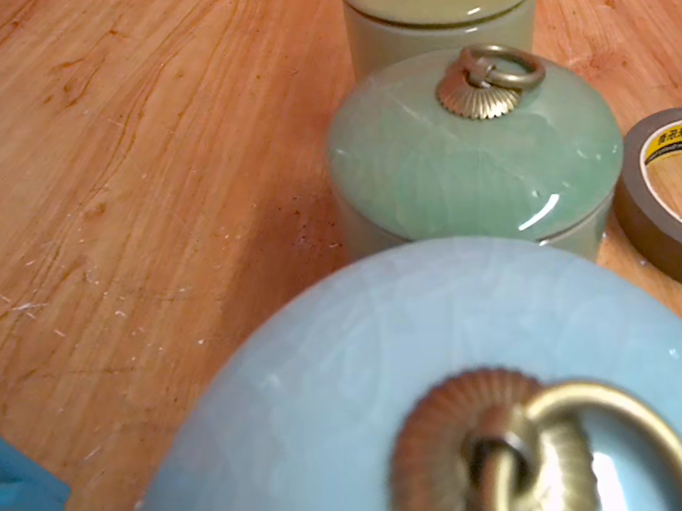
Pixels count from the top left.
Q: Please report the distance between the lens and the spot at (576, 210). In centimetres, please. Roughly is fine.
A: 11 centimetres
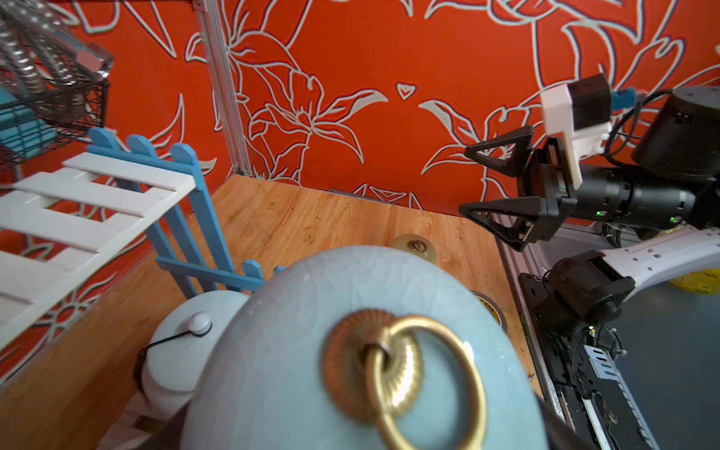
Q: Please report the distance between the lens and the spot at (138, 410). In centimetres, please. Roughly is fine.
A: 30 centimetres
